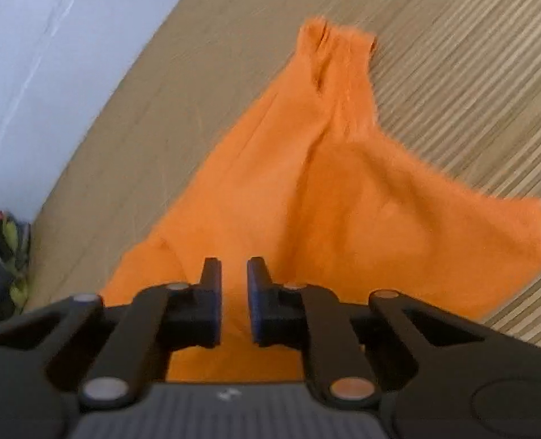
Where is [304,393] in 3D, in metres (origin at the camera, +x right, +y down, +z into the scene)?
(0.006, 0.028, 0.063)

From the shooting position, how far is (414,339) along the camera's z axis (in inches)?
3.00

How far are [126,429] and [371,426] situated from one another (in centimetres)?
3.6

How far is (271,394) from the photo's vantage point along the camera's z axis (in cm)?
6.2

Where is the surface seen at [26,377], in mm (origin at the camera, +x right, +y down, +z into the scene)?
(-41, 28, 59)

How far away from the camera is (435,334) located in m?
0.083

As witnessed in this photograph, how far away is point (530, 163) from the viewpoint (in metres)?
0.162

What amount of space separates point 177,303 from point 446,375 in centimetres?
6.4

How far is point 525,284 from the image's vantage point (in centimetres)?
14.6

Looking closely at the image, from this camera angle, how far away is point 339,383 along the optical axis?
0.064 m

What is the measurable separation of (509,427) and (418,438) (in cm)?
1.6

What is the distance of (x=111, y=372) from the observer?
0.210 ft

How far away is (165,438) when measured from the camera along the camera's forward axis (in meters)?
0.052

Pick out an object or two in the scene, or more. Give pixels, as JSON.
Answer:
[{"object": "orange garment", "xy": [337, 202]}]
